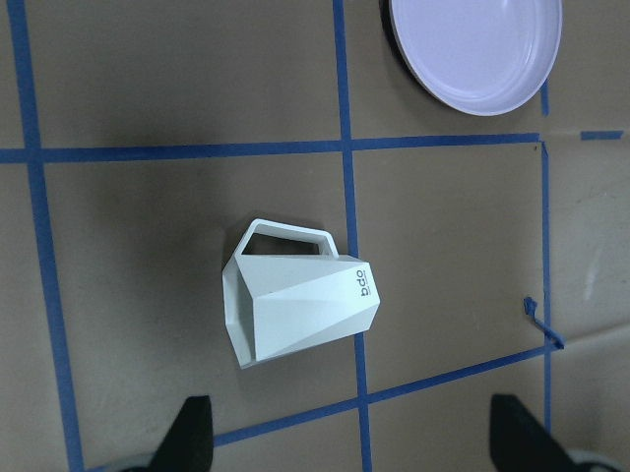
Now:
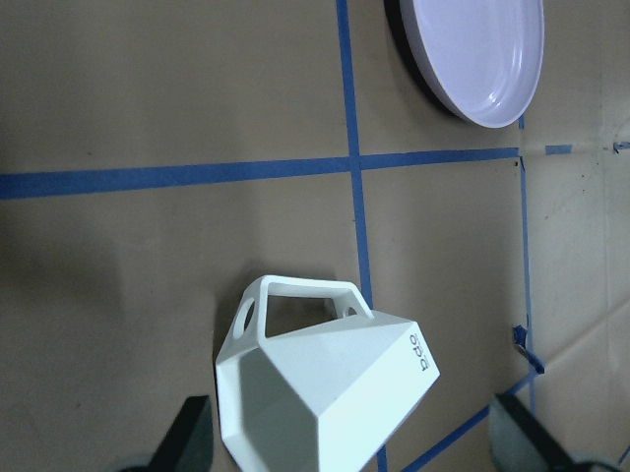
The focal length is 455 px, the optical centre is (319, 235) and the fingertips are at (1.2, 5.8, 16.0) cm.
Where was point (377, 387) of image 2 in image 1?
[312, 295]
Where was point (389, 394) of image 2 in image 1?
[323, 304]
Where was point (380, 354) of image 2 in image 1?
[322, 276]
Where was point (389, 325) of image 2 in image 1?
[343, 262]
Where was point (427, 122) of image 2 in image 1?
[424, 112]
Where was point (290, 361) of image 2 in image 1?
[251, 268]
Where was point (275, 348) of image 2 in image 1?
[244, 260]
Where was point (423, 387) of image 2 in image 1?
[360, 308]
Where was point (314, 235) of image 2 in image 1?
[306, 197]
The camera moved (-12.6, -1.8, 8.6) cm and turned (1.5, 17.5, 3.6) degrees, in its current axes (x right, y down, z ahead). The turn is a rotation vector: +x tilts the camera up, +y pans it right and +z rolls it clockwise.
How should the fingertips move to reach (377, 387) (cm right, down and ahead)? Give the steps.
In image 1: (312, 295)
Lens distortion: small
Without the rotation = (312, 295) rotated by (-1.5, -17.5, -3.6) degrees = (172, 316)
Disparity in x = 172 - 377 = -205 px
Pixels from centre = 172 - 319 = -147 px
Depth = (focal length × move right - pixels from centre × move ahead) / disparity = (455 × (-12.6) - (-147) × 8.6) / (-205) = (-5733 - (-1264.2)) / (-205) = -4468.8 / (-205) = 21.8 cm
Right of the camera = (x - centre x) × depth / focal length = (377 - 319) × 21.8 / 455 = 2.8 cm
Down from the camera = (y - centre y) × depth / focal length = (387 - 235) × 21.8 / 455 = 7.3 cm
From the fingertips = (right, down, depth) - fingertips = (2.8, 7.3, 21.8) - (1.2, 5.8, 16.0) = (1.6, 1.5, 5.8) cm
Between the fingers? no
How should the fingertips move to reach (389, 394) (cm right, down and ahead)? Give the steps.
In image 1: (323, 304)
Lens distortion: small
Without the rotation = (323, 304) rotated by (-1.5, -17.5, -3.6) degrees = (185, 324)
Disparity in x = 185 - 389 = -204 px
Pixels from centre = 185 - 319 = -134 px
Depth = (focal length × move right - pixels from centre × move ahead) / disparity = (455 × (-12.6) - (-134) × 8.6) / (-204) = (-5733 - (-1152.4)) / (-204) = -4580.6 / (-204) = 22.5 cm
Right of the camera = (x - centre x) × depth / focal length = (389 - 319) × 22.5 / 455 = 3.5 cm
Down from the camera = (y - centre y) × depth / focal length = (394 - 235) × 22.5 / 455 = 7.9 cm
From the fingertips = (right, down, depth) - fingertips = (3.5, 7.9, 22.5) - (1.2, 5.8, 16.0) = (2.3, 2.1, 6.5) cm
Between the fingers? no
